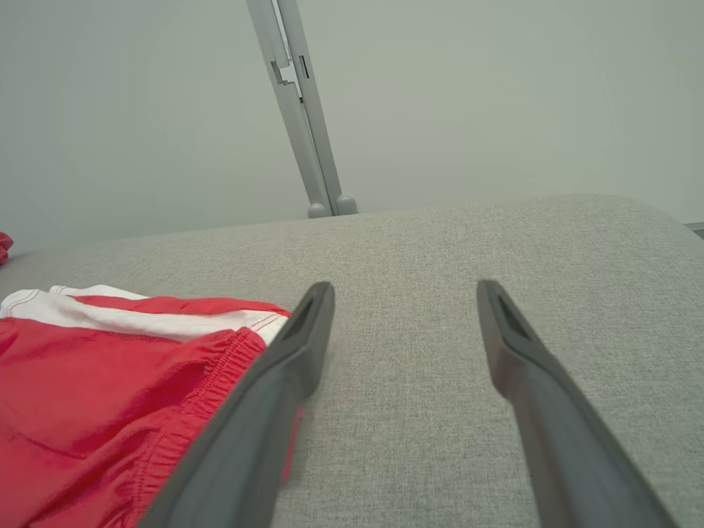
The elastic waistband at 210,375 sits 8.7 inches from the camera.
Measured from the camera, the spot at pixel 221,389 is 8.2 inches away.
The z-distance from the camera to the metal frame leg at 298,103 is 24.8 inches.
